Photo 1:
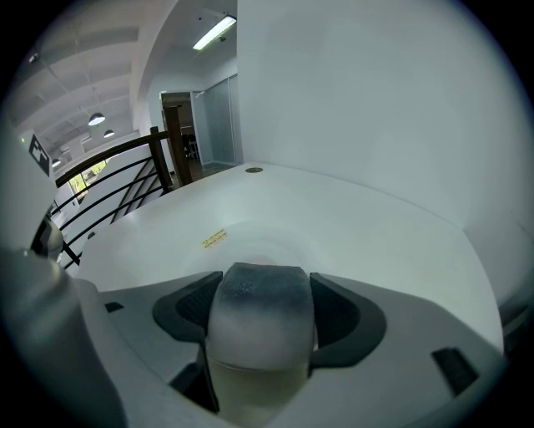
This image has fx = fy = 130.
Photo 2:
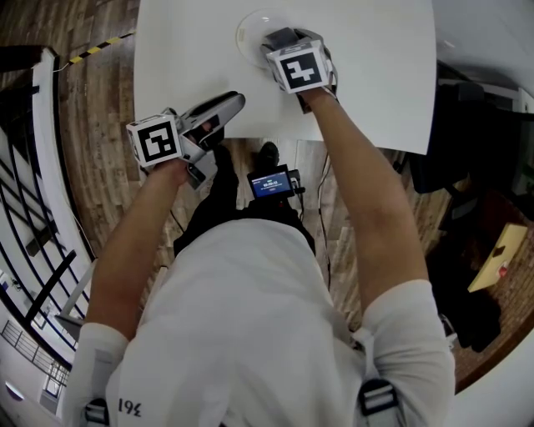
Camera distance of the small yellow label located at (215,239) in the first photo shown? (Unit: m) 0.173 m
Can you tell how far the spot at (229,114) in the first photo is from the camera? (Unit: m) 3.028 m
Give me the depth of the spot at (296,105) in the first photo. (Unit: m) 0.330 m
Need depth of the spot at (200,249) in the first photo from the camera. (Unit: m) 0.160 m
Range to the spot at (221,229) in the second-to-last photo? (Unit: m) 0.196 m
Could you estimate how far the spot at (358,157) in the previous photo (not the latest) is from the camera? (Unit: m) 0.303 m
